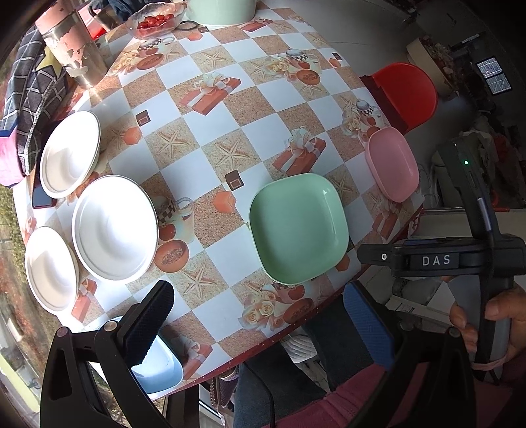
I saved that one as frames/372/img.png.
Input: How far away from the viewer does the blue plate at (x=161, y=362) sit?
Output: 251 millimeters
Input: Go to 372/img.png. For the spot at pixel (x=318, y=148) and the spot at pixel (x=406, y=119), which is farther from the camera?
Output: the spot at pixel (x=406, y=119)
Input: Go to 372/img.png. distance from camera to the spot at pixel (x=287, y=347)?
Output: 677 millimeters
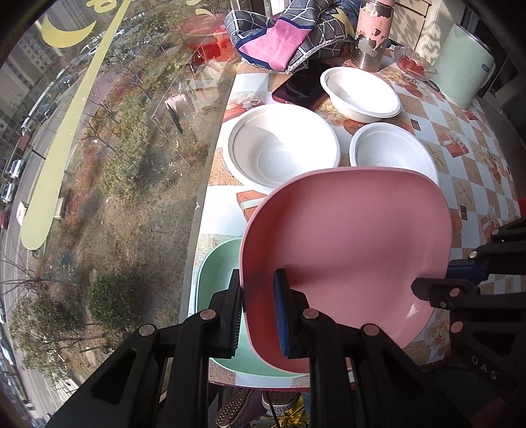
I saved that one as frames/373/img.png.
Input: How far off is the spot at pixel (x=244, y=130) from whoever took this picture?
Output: 240 millimeters
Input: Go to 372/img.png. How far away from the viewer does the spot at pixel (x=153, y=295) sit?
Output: 90 millimeters
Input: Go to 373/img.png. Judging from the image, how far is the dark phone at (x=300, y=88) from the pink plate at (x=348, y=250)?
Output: 306 millimeters
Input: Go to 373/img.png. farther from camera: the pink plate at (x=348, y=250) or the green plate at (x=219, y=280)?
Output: the green plate
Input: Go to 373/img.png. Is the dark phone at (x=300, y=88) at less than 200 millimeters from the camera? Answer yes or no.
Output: no
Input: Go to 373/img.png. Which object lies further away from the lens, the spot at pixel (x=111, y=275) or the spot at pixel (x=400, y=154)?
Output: the spot at pixel (x=111, y=275)
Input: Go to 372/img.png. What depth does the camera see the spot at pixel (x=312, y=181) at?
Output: 292 millimeters
